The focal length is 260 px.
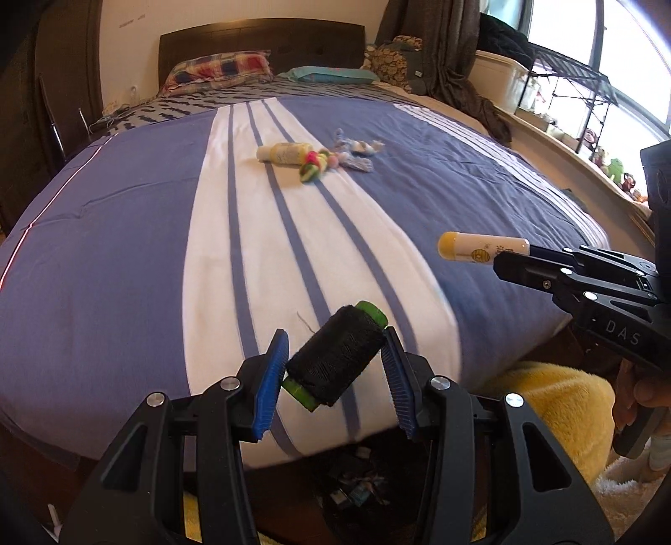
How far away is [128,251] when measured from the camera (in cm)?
19.9

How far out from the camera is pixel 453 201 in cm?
29.7

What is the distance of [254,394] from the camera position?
0.235 feet

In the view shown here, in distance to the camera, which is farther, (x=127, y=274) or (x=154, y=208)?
(x=154, y=208)

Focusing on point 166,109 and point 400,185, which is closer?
point 400,185

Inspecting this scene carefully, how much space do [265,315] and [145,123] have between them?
0.97m

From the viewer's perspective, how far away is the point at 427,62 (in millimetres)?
1131

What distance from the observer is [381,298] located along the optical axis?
0.19 m

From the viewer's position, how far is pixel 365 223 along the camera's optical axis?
0.25 meters

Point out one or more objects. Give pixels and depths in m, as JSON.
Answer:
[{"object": "pale yellow bottle", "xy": [285, 151], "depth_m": 0.317}, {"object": "bed", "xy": [126, 252], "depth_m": 0.197}]

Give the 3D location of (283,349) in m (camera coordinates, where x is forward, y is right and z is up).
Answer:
(0.106, -0.023, -0.034)

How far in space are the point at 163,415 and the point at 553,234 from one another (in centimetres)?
49.1

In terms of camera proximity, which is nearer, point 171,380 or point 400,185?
point 171,380

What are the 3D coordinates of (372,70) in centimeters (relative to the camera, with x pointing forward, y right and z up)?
(145.0, 26.3, 145.5)

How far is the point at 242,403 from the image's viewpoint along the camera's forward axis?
6.9 cm

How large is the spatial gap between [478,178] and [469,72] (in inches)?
50.51

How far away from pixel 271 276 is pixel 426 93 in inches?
64.01

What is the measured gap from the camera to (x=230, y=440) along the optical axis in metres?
0.05
